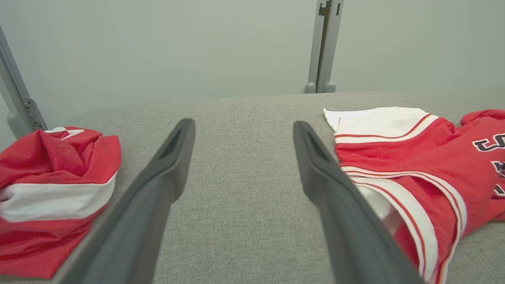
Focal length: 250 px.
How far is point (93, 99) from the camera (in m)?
0.848
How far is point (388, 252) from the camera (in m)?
0.055
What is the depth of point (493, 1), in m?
0.755
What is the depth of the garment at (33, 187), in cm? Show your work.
True span ≈ 12.2 cm
Edges: (24, 276), (40, 131)
Span in the image = √((40 - 24)² + (276 - 131)²) = 146 px
Distance = focal length · true span / span in the image = 250 · 12.2 / 146 = 20.9 cm
